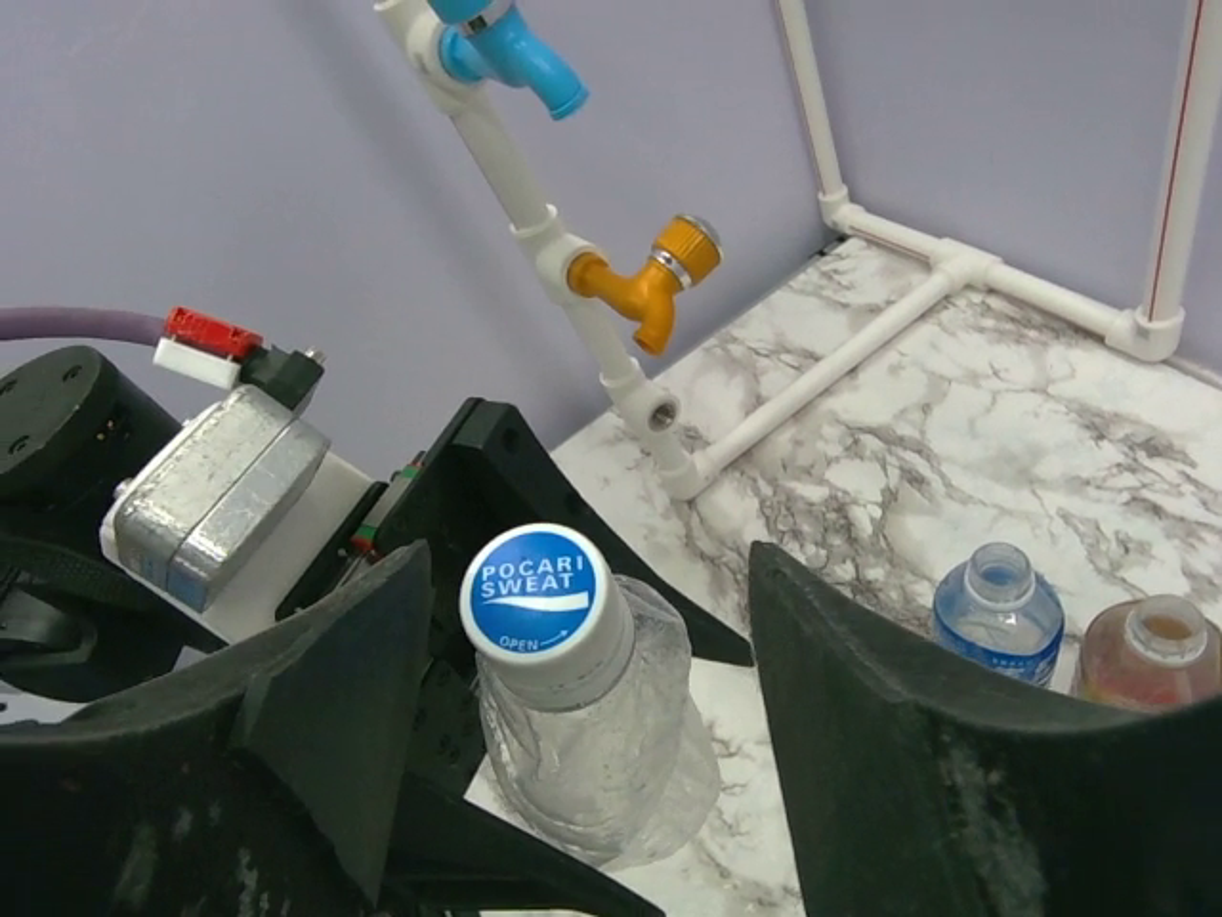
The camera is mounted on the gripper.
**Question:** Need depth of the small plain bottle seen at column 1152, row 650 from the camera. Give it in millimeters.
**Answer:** Somewhere near 342 mm.

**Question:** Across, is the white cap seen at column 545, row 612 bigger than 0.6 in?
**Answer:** Yes.

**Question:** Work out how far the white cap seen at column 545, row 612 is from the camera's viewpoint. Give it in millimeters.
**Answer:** Close to 144 mm.

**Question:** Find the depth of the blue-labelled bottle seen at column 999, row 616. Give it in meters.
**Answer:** Around 0.365 m.

